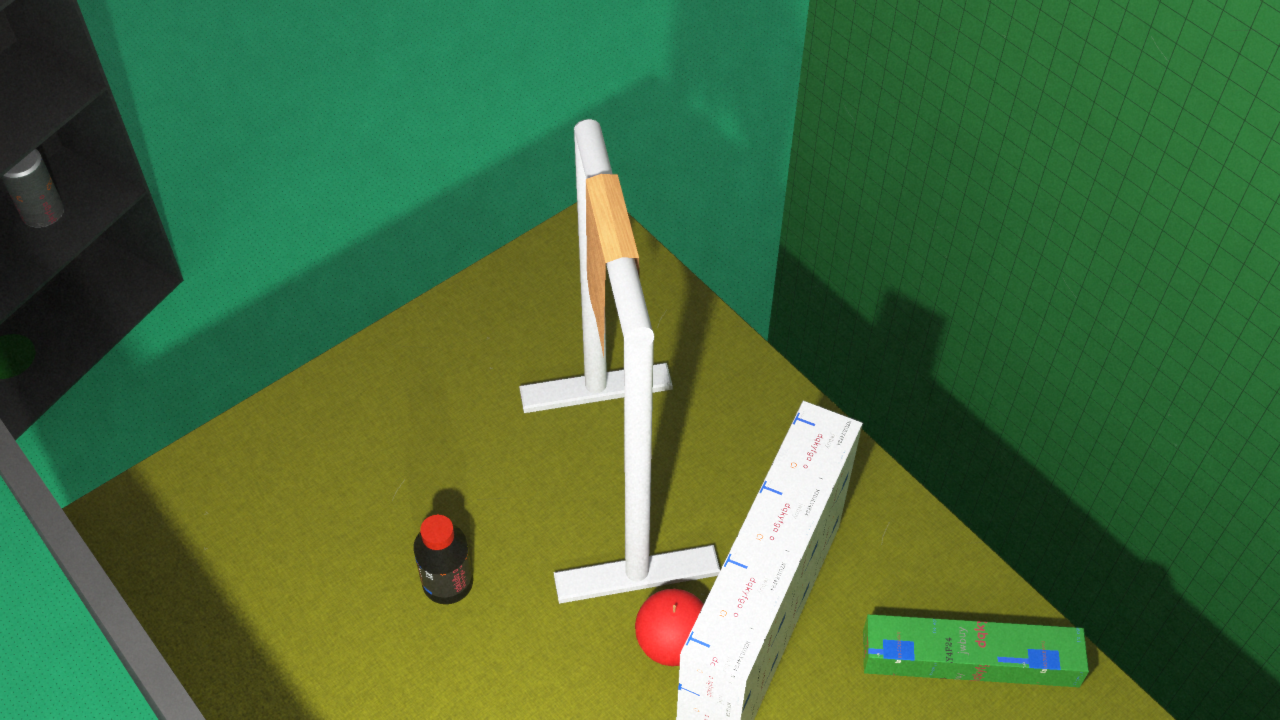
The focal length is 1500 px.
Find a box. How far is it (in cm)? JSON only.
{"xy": [769, 570], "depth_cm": 126.0}
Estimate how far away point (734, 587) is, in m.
1.250
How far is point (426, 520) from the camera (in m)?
1.386
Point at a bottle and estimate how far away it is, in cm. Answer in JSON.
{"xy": [443, 560], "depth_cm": 138.9}
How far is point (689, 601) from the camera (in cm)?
138.5
